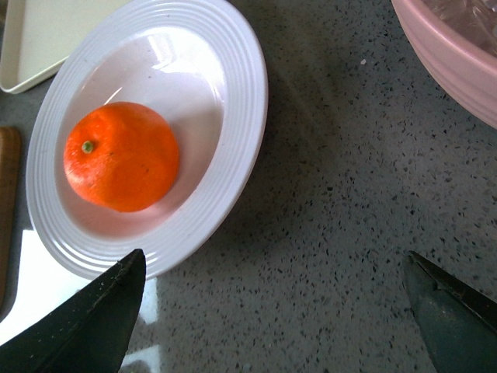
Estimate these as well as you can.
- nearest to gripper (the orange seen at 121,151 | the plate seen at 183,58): orange
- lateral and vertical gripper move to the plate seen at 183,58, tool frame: 5.7 cm to the left / 3.9 cm up
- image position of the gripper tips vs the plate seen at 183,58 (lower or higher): lower
